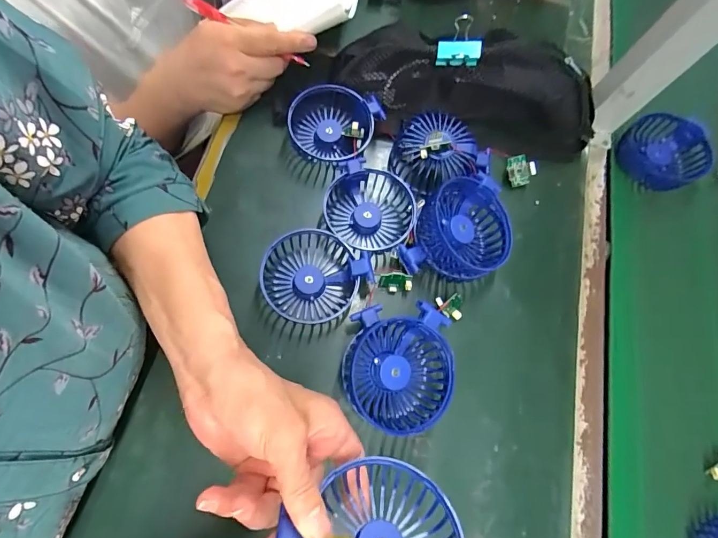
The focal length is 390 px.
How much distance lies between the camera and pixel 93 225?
284 mm

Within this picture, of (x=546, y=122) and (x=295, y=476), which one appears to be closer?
(x=295, y=476)

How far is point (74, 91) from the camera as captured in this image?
0.735 feet

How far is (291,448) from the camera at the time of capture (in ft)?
0.705

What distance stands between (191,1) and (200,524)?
49.1 cm

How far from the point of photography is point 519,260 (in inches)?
16.52

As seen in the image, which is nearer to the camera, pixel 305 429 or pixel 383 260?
pixel 305 429

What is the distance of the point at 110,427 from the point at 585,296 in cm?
43.6

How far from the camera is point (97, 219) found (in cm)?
28.3

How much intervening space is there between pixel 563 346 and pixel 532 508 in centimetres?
14.4

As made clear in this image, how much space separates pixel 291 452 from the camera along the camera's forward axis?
0.707 feet

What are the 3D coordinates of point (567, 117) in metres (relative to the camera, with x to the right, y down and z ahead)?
(0.216, -0.160, 0.438)

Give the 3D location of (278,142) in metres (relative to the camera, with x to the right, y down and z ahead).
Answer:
(-0.093, -0.143, 0.436)

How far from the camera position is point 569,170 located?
17.88 inches

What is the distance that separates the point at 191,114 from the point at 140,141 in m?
0.150

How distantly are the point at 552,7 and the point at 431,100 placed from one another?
0.854 feet

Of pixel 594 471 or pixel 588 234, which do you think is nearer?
pixel 594 471

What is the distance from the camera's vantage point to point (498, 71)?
1.338 feet

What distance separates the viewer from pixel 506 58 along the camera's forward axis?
0.397 metres

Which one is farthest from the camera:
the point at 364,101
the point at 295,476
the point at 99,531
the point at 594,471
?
the point at 364,101

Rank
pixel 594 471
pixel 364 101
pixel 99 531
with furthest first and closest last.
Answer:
pixel 364 101, pixel 594 471, pixel 99 531

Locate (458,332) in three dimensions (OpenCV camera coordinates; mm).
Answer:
(93, 60, 391)
